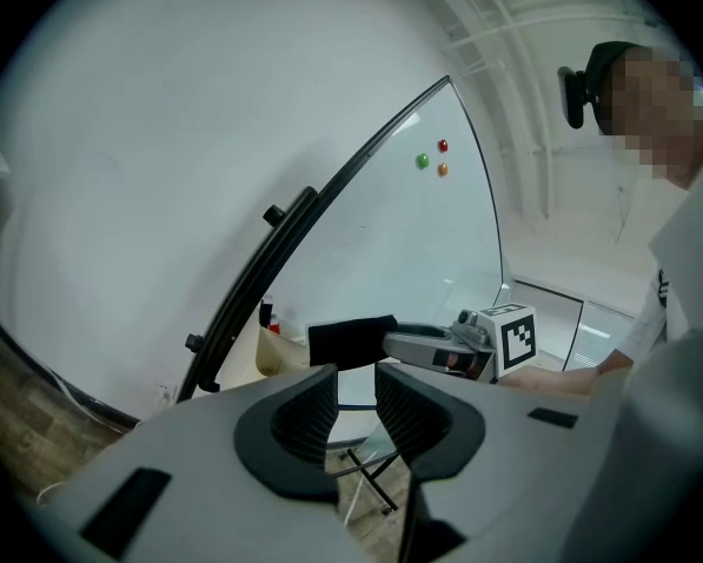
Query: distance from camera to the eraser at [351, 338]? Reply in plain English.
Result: That's 7.3 inches.
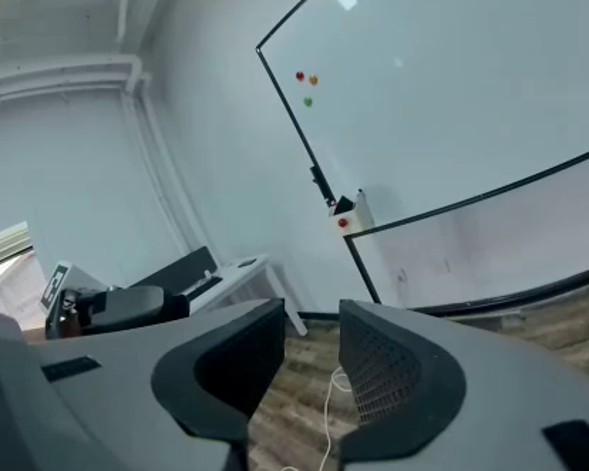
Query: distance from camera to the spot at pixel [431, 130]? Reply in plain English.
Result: That's 19.4 inches.
